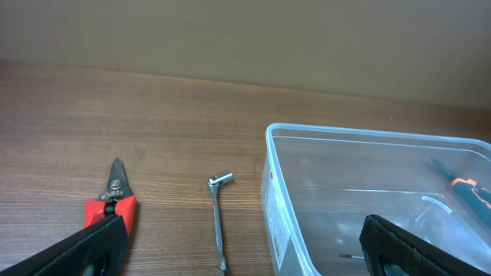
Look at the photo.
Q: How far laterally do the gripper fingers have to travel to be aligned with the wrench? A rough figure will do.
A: Left 3 cm
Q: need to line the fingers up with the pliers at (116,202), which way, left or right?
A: Left
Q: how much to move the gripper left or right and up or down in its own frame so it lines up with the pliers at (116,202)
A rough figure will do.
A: Left 14 cm and down 11 cm
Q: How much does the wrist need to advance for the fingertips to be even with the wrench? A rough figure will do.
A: 20 cm
